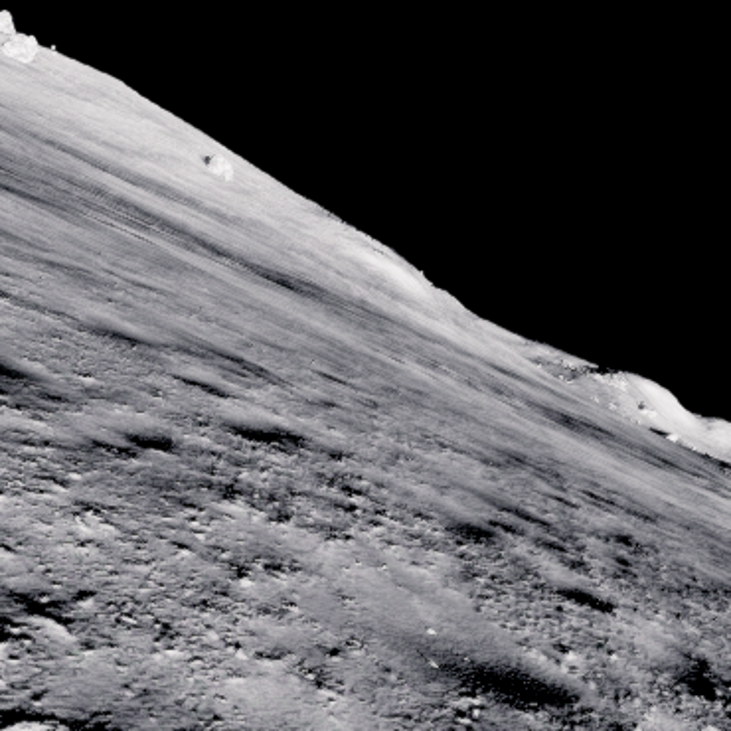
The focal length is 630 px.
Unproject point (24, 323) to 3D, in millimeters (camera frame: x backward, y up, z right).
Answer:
(-5614, 341, -2987)

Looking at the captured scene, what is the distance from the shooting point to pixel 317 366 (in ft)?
35.2

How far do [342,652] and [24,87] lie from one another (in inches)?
3075

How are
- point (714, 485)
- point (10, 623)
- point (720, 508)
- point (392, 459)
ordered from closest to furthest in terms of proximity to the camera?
point (10, 623), point (392, 459), point (720, 508), point (714, 485)

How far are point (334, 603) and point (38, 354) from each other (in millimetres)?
3229

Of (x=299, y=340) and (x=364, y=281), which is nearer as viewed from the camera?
(x=299, y=340)

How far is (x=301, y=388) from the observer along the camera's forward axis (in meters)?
8.42

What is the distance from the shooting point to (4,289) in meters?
6.36

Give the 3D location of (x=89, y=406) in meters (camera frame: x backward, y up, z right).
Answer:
(-4.45, -0.31, -1.95)

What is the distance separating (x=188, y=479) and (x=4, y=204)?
10.1 m

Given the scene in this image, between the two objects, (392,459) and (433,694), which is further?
(392,459)

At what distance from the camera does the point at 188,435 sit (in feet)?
15.7

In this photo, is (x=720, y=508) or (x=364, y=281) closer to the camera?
(x=720, y=508)

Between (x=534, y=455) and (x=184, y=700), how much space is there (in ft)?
37.4

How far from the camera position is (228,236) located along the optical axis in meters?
42.2

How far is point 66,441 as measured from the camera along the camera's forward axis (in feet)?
12.2

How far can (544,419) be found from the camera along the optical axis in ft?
75.6

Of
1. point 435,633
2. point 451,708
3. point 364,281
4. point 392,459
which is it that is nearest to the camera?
point 451,708

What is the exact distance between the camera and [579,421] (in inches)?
1311

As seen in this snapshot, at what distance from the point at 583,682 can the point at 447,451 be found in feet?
17.1

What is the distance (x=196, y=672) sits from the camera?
230cm

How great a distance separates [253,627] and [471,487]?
5061 mm

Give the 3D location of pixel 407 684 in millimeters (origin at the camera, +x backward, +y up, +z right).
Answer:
(-2872, -1543, 206)
